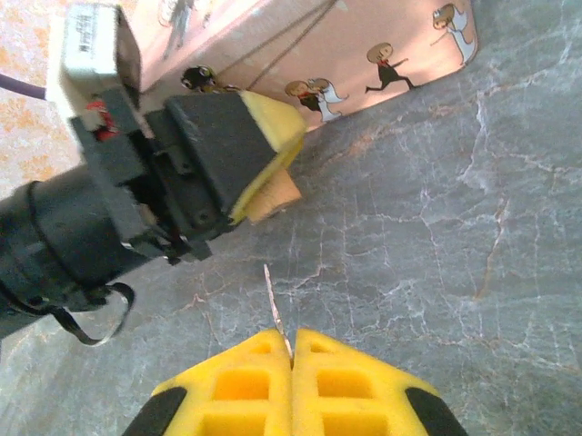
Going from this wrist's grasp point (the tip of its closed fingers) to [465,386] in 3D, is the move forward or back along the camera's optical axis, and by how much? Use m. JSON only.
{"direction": "forward", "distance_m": 0.034}

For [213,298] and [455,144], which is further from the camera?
[213,298]

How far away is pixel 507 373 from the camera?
121 mm

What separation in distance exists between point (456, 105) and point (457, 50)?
2.5 centimetres

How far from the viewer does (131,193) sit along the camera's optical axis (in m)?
0.132

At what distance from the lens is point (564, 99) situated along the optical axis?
0.459 ft

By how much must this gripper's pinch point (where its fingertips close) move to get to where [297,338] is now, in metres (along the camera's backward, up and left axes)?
(0.008, 0.006, 0.000)

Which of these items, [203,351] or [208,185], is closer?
[208,185]

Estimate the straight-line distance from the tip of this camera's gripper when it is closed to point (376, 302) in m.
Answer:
0.077

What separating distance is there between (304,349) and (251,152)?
0.338 ft

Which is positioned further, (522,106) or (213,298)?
(213,298)

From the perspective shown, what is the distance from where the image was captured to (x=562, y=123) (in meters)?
0.137

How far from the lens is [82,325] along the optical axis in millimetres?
348

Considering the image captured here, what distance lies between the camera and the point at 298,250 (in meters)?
0.202

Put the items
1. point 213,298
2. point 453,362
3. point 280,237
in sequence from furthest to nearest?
point 213,298 > point 280,237 > point 453,362

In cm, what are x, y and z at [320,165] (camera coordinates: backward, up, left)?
(-21.4, 3.0, -1.6)

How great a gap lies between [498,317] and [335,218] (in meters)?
0.091

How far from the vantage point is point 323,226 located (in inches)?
7.74

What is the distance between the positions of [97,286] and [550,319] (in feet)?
0.600

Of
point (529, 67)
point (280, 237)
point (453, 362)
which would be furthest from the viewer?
point (280, 237)

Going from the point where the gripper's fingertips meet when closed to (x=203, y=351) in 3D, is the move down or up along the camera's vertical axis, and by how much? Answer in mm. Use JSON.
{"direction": "down", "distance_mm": 51}

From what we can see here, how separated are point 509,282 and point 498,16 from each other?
13.0 centimetres

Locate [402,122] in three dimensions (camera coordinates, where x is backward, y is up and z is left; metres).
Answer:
(-0.187, 0.049, -0.057)

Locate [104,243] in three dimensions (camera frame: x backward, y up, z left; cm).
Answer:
(-15.0, -1.2, 8.1)

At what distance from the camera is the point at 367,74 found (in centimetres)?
18.3

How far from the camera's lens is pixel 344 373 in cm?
7.1
